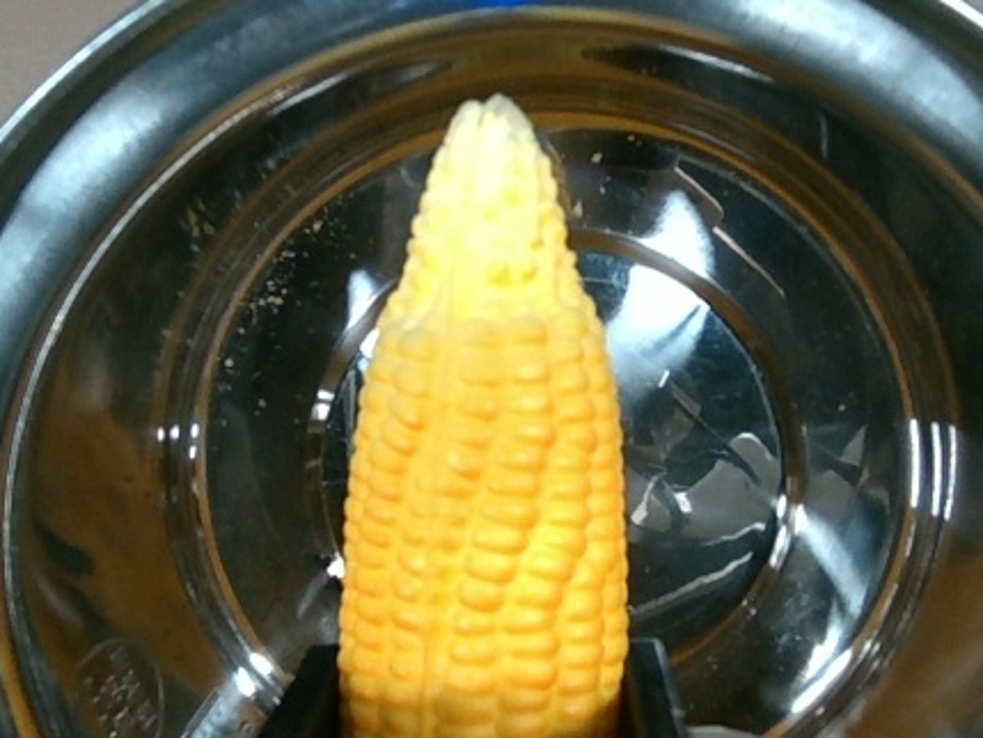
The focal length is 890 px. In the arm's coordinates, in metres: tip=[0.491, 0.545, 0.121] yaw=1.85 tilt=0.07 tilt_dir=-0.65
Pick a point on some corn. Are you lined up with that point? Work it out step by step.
Corn: at (482, 652)
Spot straight below the gripper: (488, 679)
Gap right in the picture: about 0.003 m
Gap up in the picture: about 0.021 m
Picture right, in the arm's axes = (cos(yaw), sin(yaw)) = (cos(1.85), sin(1.85)) = (-0.276, 0.961)
Picture up, in the arm's axes = (-sin(yaw), cos(yaw)) = (-0.961, -0.276)
Move = gap right * picture right + gap up * picture up = 0.003 * (-0.276, 0.961) + 0.021 * (-0.961, -0.276) = (-0.021, -0.003) m
New position = tip + move = (0.491, 0.545) + (-0.021, -0.003) = (0.470, 0.542) m
Length of the move = sqrt((-0.021)^2 + (-0.003)^2) = 0.021 m
Lined up (within 0.02 m)? 0.021 >= 0.02, so no
